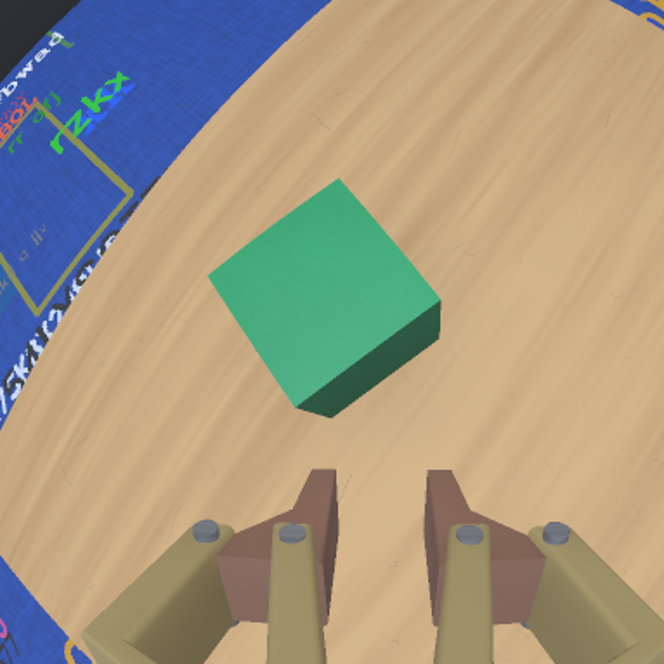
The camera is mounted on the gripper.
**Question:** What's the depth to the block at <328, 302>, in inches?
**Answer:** The block at <328, 302> sits about 4.9in away.

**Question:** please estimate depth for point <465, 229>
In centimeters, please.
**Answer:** Somewhere near 16.7cm.

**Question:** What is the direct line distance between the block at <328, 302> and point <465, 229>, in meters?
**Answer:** About 0.069m apart.

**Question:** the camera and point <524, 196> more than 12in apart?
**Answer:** no

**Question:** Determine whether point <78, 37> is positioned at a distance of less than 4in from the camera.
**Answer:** no

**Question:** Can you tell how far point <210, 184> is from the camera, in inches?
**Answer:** Close to 7.6in.

